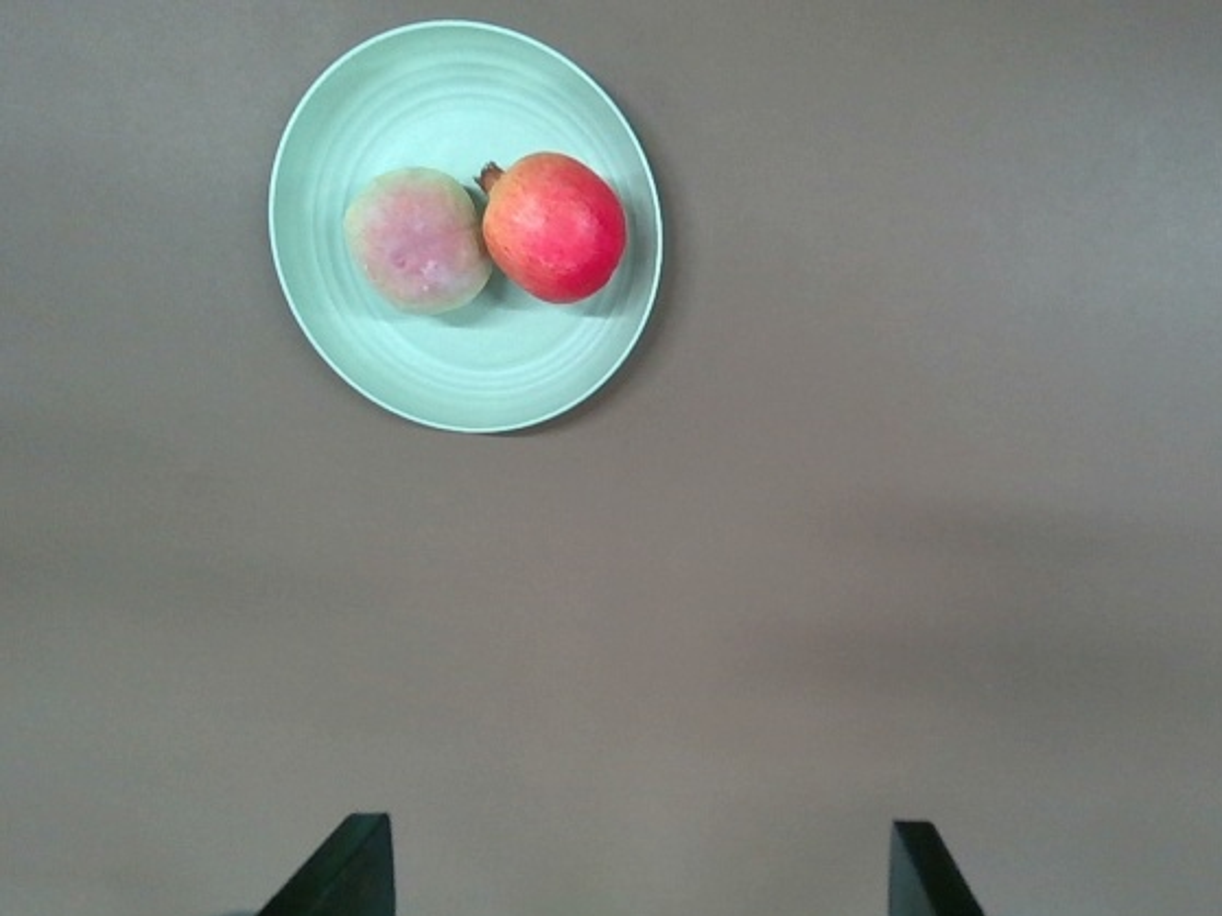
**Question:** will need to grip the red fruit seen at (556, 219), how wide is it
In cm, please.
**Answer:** Roughly 7.5 centimetres

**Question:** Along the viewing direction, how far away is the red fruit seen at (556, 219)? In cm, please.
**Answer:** Roughly 44.0 centimetres

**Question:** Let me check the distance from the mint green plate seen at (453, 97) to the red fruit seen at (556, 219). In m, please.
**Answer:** Roughly 0.120 metres

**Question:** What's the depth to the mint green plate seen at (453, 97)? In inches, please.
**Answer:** Roughly 19.1 inches

